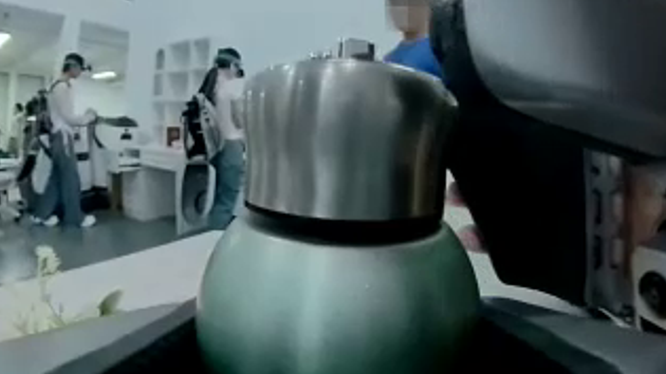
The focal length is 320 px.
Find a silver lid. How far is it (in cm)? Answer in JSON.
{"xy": [343, 134], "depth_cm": 11.1}
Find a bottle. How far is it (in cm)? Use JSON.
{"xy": [339, 292], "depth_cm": 11.3}
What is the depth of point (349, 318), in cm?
11.3
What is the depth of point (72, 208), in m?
2.570
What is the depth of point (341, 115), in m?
0.111
